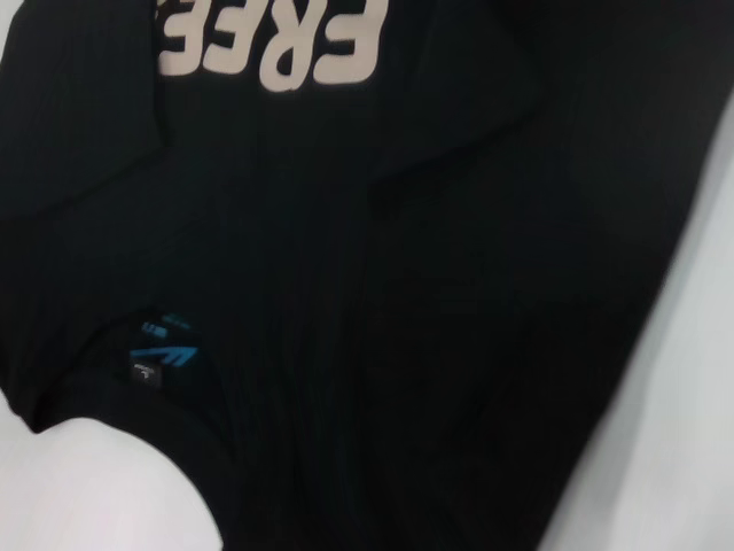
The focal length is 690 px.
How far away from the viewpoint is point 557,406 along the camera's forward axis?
23.3 cm

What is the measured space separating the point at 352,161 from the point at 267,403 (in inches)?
4.39

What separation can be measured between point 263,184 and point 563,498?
0.633 feet

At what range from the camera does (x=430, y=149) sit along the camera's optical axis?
0.28 metres

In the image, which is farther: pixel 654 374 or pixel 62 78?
pixel 62 78

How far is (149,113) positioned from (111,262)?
85 mm

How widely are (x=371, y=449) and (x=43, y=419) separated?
0.21 metres

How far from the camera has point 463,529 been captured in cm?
24.3

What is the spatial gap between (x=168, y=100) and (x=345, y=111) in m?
0.12

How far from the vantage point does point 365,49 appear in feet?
1.03

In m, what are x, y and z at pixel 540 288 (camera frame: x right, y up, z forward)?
(0.059, -0.004, 0.246)

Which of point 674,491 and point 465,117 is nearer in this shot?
point 674,491

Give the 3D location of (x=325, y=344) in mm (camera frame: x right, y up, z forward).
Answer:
(-21, -29, 290)

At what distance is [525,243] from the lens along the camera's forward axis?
0.832ft

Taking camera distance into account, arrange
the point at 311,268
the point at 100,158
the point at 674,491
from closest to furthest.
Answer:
1. the point at 674,491
2. the point at 311,268
3. the point at 100,158

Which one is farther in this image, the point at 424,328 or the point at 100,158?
the point at 100,158

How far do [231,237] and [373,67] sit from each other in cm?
10.4

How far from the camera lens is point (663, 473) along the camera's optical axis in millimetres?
214

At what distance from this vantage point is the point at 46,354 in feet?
1.28

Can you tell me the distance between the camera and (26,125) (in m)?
0.45

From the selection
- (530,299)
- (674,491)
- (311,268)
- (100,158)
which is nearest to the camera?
(674,491)

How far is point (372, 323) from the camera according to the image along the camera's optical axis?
0.919 ft

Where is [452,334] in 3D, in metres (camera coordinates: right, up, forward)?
(0.029, -0.022, 0.260)
